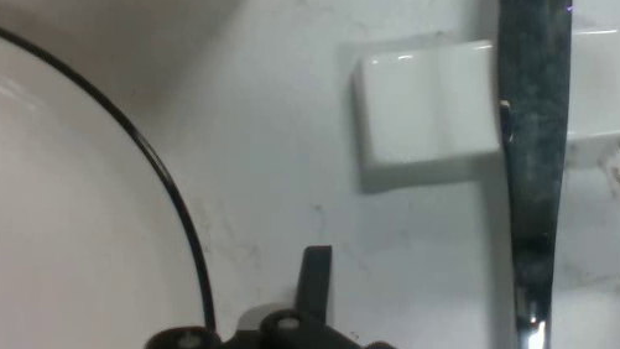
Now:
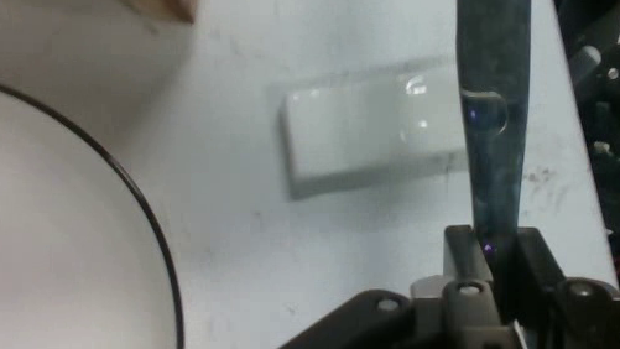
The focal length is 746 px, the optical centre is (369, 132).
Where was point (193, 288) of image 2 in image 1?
[233, 299]
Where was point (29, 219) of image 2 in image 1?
[32, 200]
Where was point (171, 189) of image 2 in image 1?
[211, 172]
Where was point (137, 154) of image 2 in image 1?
[172, 124]
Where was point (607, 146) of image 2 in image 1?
out of view
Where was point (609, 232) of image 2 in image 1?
out of view
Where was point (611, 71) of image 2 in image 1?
out of view
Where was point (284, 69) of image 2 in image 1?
[359, 26]
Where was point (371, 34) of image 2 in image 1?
out of view
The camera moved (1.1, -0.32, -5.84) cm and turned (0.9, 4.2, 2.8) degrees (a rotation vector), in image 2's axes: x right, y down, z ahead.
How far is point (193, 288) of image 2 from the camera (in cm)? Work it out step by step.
In image 1: (233, 299)
Lens distortion: small
With the camera's turn undone = (233, 299) rotated by (-0.9, -4.2, -2.8) degrees = (184, 322)
Parallax in y = 322 − 288 = 34 px
Pixels from centre = 322 − 132 = 190 px
Depth = (focal length × move down − pixels from centre × move ahead) / parallax = (746 × (-0.32) − 190 × (-5.84)) / 34 = (-238.72 − (-1109.6)) / 34 = 870.88 / 34 = 25.6 cm
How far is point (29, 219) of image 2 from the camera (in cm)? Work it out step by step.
In image 1: (32, 200)
Lens distortion: small
With the camera's turn undone = (32, 200) rotated by (-0.9, -4.2, -2.8) degrees = (-33, 233)
Parallax in x = -33 − 29 = -62 px
Pixels from centre = -33 − 369 = -402 px
Depth = (focal length × move right − pixels from centre × move ahead) / parallax = (746 × 1.1 − (-402) × (-5.84)) / (-62) = (820.6 − 2347.68) / (-62) = -1527.08 / (-62) = 24.6 cm
